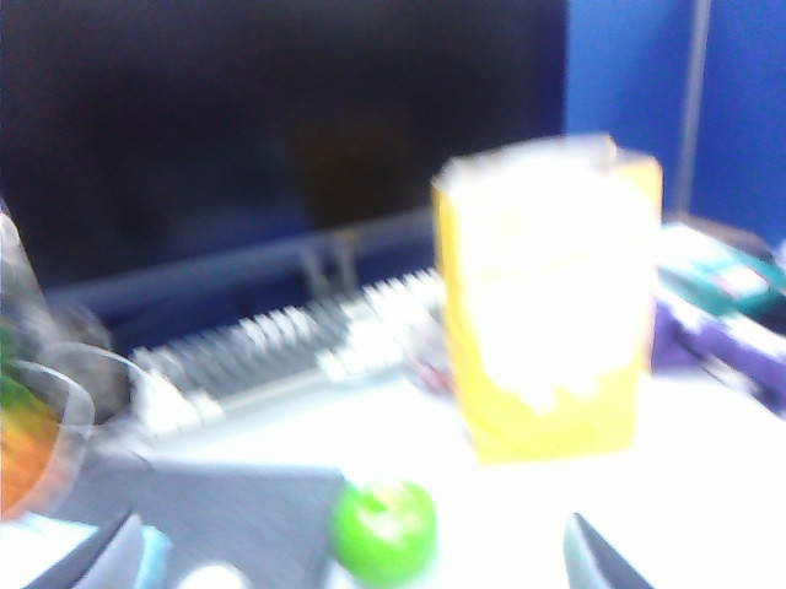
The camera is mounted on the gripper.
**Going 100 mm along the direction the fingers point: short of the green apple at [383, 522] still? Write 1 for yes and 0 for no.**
1

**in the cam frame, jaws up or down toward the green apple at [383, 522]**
down

